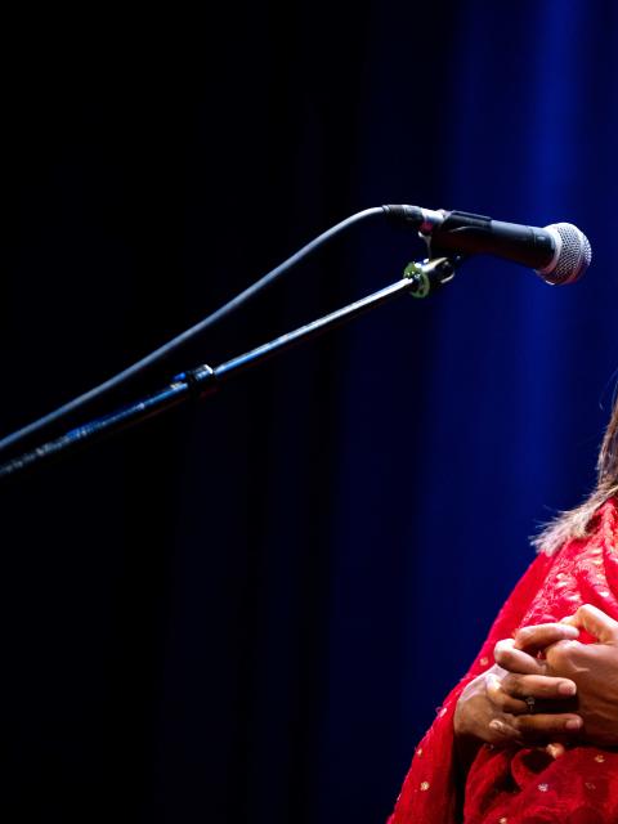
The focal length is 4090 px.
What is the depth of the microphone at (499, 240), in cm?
330.2
